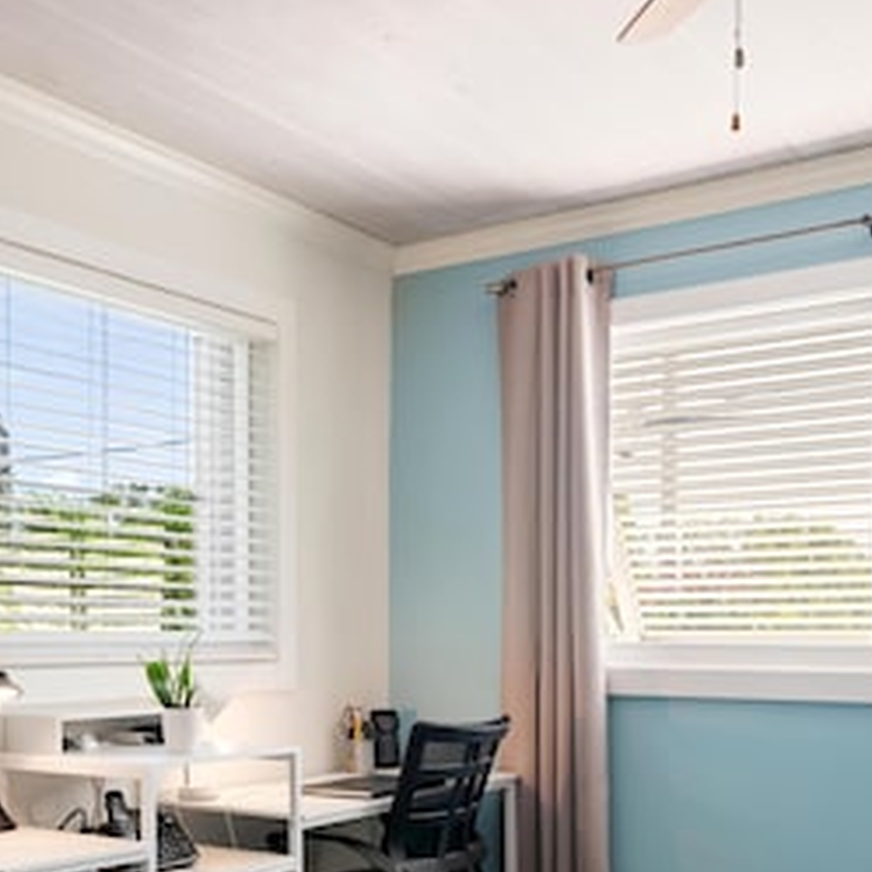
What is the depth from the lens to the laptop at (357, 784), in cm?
384.8
